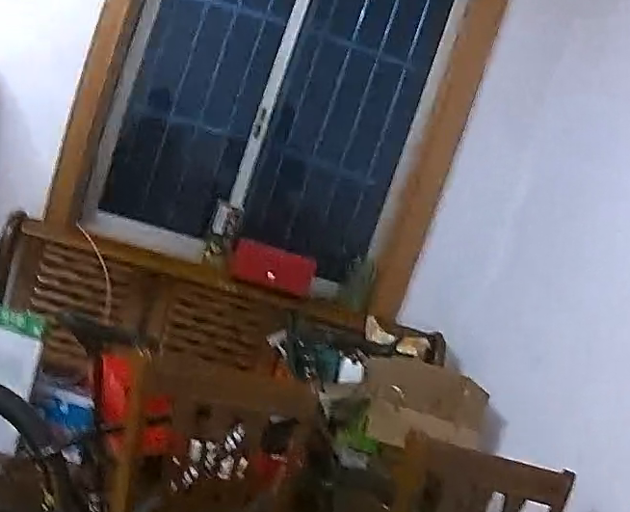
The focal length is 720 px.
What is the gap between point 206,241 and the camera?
2442 mm

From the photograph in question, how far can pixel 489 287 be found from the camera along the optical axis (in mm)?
2462

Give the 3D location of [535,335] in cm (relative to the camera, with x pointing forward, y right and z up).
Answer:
(205.9, 65.3, -22.0)

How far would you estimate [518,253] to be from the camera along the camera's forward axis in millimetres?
2337

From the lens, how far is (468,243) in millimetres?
2532

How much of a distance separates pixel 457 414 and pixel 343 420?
1.106ft

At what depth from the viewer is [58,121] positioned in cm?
230.1

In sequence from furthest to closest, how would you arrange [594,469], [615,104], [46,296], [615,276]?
[46,296] → [615,104] → [615,276] → [594,469]

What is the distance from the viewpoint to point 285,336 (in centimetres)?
233.2

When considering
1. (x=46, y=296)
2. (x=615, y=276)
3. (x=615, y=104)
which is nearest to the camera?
(x=615, y=276)

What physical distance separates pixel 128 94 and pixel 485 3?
4.243 ft

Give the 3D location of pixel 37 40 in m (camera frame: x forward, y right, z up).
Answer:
(2.239, -0.919, 0.762)

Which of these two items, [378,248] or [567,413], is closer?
[567,413]

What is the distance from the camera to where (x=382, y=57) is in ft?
8.402

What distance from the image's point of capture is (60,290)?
2328 mm

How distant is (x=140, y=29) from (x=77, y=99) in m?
0.346

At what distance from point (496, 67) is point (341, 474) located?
4.938 ft

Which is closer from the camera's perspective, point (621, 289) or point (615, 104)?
point (621, 289)

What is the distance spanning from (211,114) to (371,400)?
3.906 ft

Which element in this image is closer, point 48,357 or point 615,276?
point 615,276

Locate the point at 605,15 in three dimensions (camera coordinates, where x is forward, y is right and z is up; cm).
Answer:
(220.5, 96.9, 84.2)

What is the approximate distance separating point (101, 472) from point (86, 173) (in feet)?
3.658

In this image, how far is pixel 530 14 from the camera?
2.408 meters
